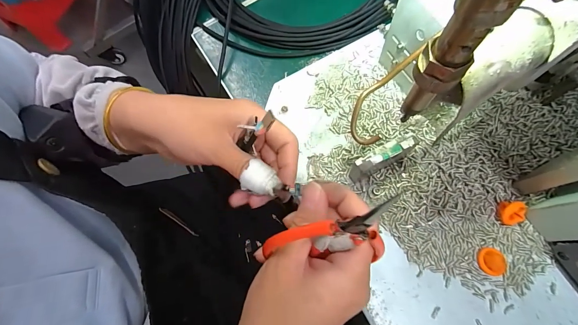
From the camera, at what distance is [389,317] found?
8.44 inches

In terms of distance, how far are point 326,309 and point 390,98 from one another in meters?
0.19

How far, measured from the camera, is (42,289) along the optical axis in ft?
0.58

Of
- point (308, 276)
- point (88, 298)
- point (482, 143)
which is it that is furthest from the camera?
point (482, 143)

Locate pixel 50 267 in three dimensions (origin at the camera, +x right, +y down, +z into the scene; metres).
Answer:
(-0.152, 0.067, 0.182)

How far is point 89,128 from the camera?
0.22m

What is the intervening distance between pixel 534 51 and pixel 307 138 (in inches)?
6.45

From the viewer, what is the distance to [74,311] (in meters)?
0.19

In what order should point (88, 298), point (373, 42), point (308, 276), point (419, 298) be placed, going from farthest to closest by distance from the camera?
point (373, 42) > point (419, 298) > point (88, 298) > point (308, 276)

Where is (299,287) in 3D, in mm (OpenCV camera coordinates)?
(6, 68, 158)

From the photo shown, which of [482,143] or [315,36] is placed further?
[315,36]

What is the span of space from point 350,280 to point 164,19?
13.86 inches

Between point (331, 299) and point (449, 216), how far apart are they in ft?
0.45

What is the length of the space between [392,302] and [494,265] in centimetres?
8.1

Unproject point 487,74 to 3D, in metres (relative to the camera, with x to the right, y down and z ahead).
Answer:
(0.095, -0.042, 0.137)

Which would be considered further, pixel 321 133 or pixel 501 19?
pixel 321 133

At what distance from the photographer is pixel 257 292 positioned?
169 mm

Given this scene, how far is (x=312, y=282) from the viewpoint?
156 mm

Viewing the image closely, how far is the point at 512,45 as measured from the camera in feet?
0.44

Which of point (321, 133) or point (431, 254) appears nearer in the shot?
point (431, 254)

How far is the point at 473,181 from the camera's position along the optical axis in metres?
0.24

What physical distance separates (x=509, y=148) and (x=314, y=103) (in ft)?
0.56

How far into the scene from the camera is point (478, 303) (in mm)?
214
